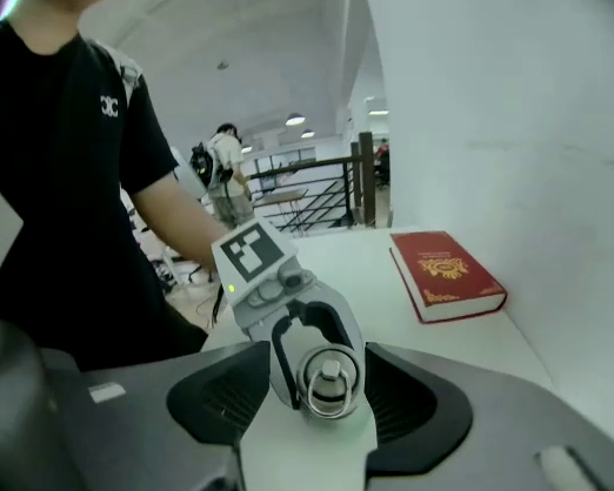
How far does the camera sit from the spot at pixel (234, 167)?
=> 140.0 cm
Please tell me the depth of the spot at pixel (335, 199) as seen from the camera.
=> 262.8 cm
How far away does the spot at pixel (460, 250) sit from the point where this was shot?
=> 34.7 cm
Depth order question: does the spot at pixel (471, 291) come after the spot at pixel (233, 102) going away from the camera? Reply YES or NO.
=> NO
